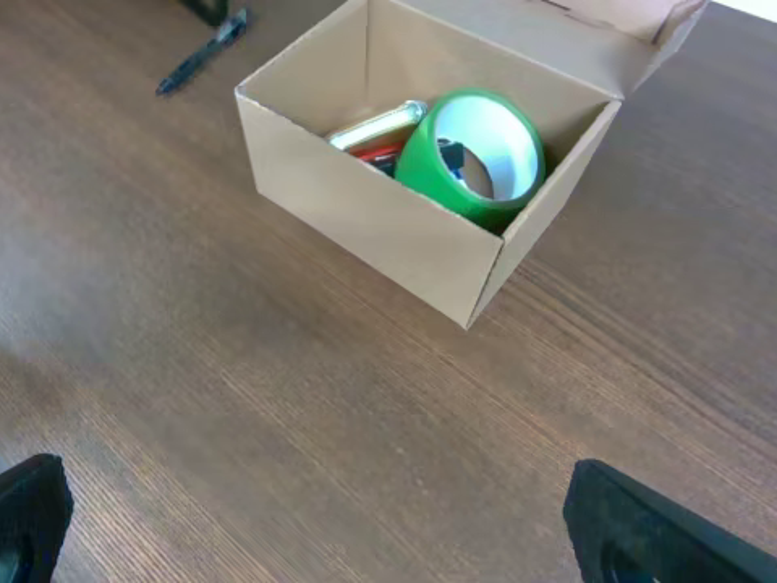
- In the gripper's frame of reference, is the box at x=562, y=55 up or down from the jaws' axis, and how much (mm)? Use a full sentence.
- The gripper's vertical error to the box at x=562, y=55, expressed in its own frame, is 69 millimetres up.
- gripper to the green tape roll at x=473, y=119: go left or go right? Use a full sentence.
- Measured against the claw, the green tape roll at x=473, y=119 lies right.
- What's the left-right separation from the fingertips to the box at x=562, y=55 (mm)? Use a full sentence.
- The side-to-side move that centers the gripper on the box at x=562, y=55 is 156 millimetres right.
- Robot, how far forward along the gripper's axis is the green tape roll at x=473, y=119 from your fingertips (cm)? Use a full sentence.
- The fingertips would come level with the green tape roll at x=473, y=119 after a forward move of 31.3 centimetres.
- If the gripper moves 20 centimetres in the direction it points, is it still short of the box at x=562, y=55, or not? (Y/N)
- Y
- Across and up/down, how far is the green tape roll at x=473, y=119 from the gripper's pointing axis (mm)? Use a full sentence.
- To line the gripper up with the green tape roll at x=473, y=119 in its own frame, it should move 106 millimetres right and 27 millimetres up.
